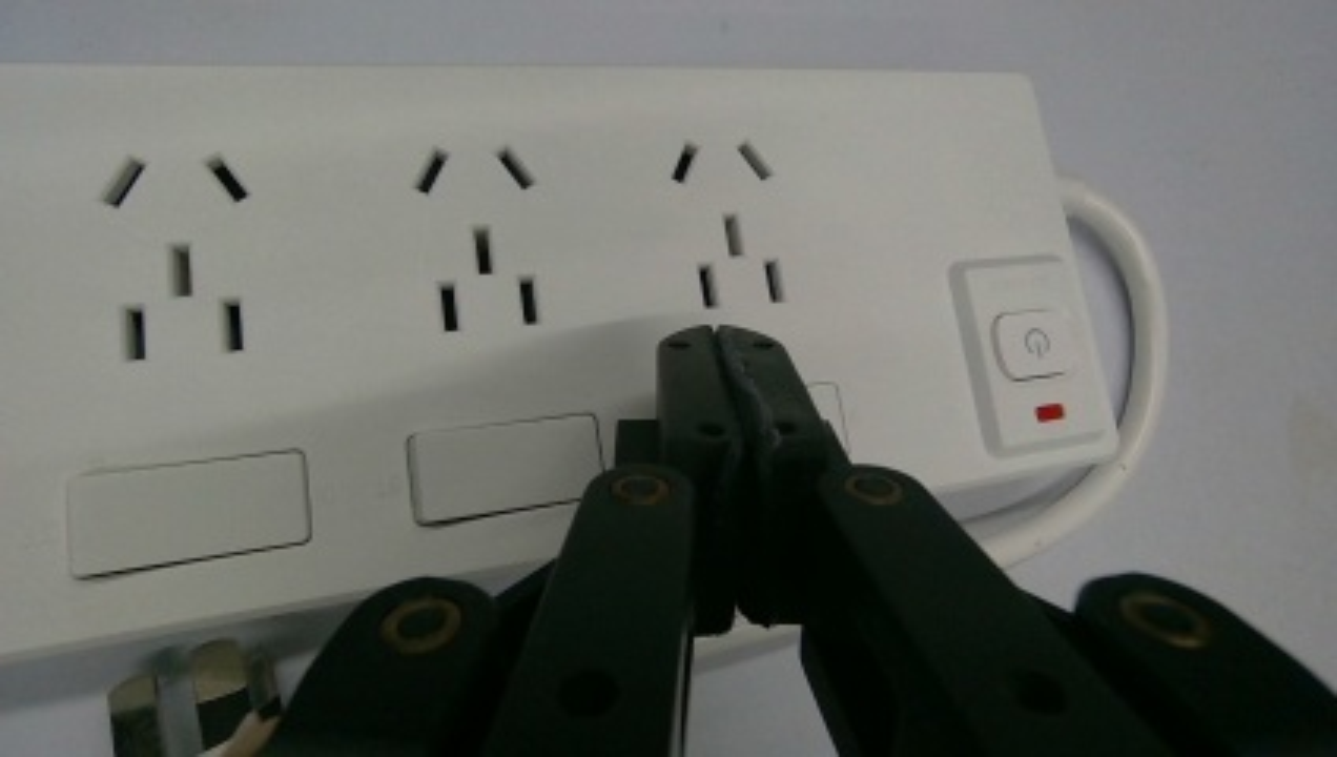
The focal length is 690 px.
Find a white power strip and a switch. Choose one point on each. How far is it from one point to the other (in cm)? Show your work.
White power strip: pixel (354, 269), depth ≈ 10.8 cm
Switch: pixel (1032, 335), depth ≈ 13.4 cm
Difference across the image ≈ 12.1 cm
Depth difference = 13.4 − 10.8 = 2.6 cm
Straight-line distance = √(difference across the image² + depth difference²) = √(12.1² + 2.6²) = 12.4 cm
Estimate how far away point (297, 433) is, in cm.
10.1
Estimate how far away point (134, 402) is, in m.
0.10
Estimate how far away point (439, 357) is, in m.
0.11
